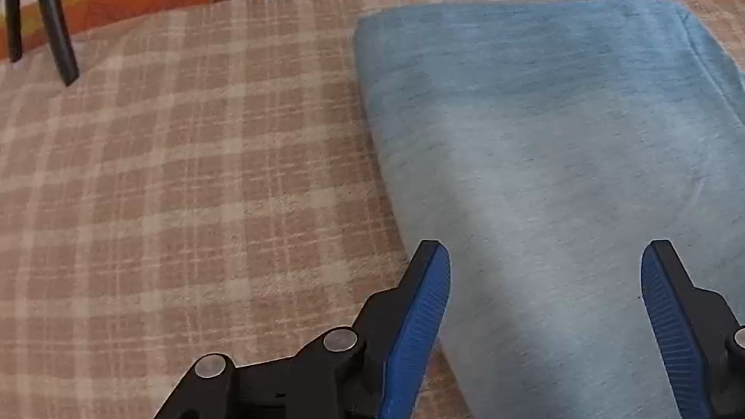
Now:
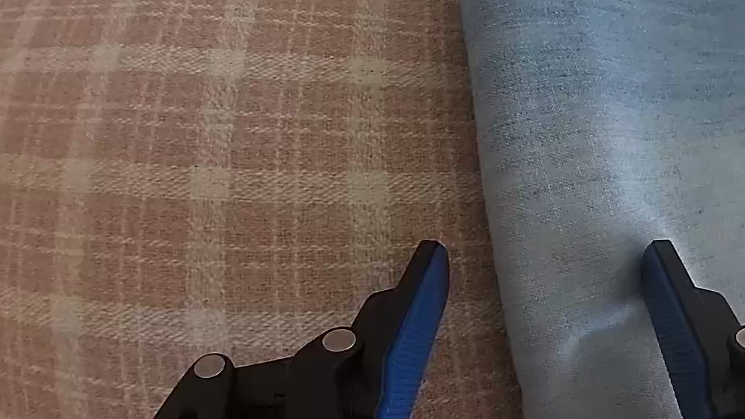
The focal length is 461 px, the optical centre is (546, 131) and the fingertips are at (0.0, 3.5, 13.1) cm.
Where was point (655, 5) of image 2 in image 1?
[483, 42]
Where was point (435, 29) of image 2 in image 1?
[353, 100]
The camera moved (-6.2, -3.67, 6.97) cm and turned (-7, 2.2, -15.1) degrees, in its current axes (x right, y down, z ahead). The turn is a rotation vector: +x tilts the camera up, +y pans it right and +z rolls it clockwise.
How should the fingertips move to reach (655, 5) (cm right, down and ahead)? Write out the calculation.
In image 1: (483, 42)
Lens distortion: small
Corrected for the turn = (483, 42) rotated by (7, -2.2, 15.1) degrees = (497, -35)
Shift in x = 497 − 655 = -158 px
Pixels from centre = 497 − 546 = -49 px
Depth = (focal length × move right − pixels from centre × move ahead) / shift = (461 × (-6.2) − (-49) × 6.97) / (-158) = (-2858.2 − (-341.53)) / (-158) = -2516.67 / (-158) = 15.9 cm
Right of the camera ≈ 3.9 cm
Down from the camera ≈ -4.6 cm
Offset = (right, down, depth) − fingertips = (3.9, -4.6, 15.9) − (0.0, 3.5, 13.1) = (3.9, -8.1, 2.8) cm
Between the fingers? no
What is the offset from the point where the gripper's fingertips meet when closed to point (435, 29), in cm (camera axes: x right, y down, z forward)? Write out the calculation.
In image 1: (353, 100)
Lens distortion: too large to triangulate
Depth by eye ≈ 15.0 cm
Right of the camera ≈ -3.8 cm
Down from the camera ≈ -3.5 cm
Offset = (right, down, depth) − fingertips = (-3.8, -3.5, 15.0) − (0.0, 3.5, 13.1) = (-3.8, -7.0, 1.9) cm
Between the fingers? no
